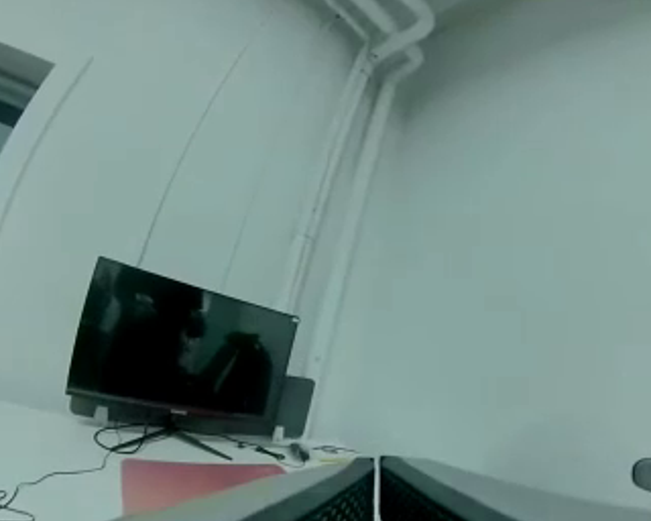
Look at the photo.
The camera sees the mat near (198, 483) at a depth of 24.3 in.
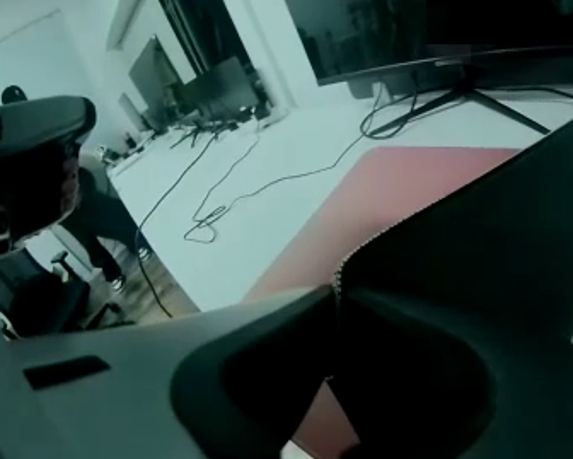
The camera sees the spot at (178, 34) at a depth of 53.7 in.
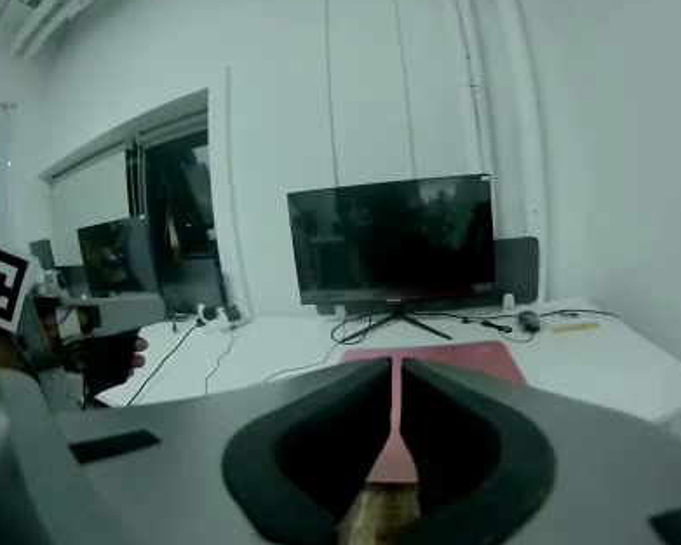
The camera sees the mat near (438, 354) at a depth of 26.5 in.
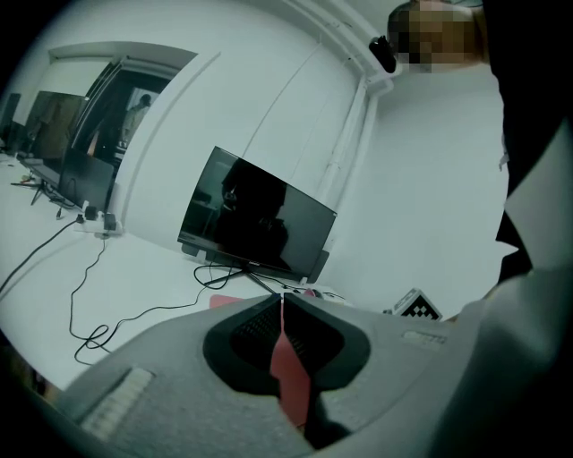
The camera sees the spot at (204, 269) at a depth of 20.2 in.
